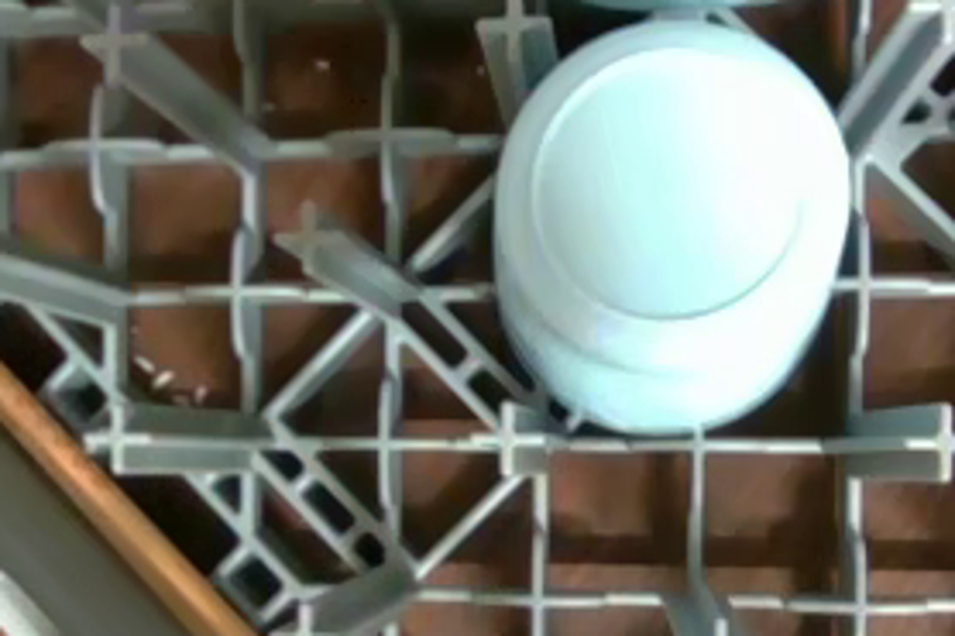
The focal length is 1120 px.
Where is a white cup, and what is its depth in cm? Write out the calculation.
Location: (675, 190)
Edges: (496, 226), (846, 226)
Size in the image = 846 - 496 = 350 px
Real size ≈ 5.6 cm
Depth = focal length · real size / size in the image = 1120 · 5.6 / 350 = 17.9 cm
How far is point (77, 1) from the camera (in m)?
0.266
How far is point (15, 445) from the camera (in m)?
0.286
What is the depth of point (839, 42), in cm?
26.6
